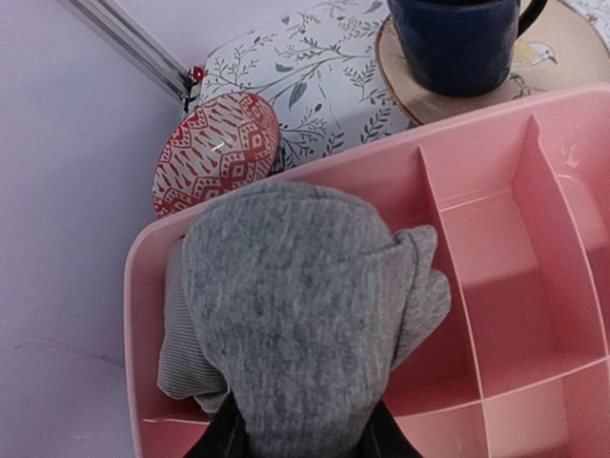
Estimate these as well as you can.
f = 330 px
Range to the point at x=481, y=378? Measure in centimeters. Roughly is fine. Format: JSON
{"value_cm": 15}

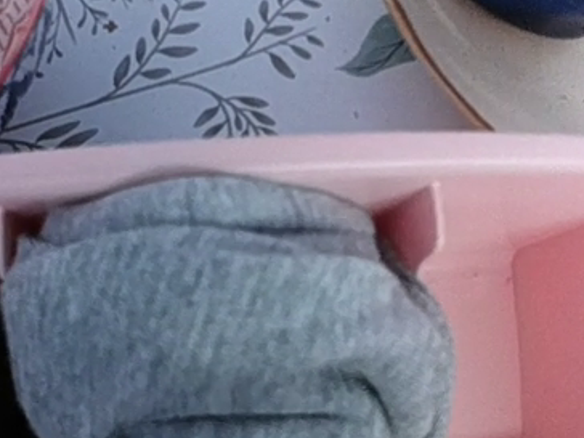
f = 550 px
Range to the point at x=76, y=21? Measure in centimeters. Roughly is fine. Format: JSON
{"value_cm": 15}

